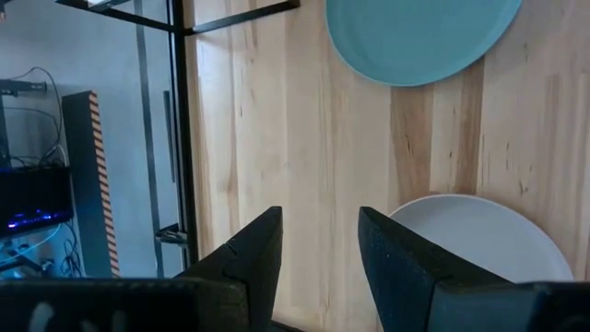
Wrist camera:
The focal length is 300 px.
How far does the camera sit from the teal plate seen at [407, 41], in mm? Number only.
313
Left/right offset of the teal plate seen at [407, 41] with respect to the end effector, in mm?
105 right
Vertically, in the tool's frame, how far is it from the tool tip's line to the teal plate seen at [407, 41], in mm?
75 up
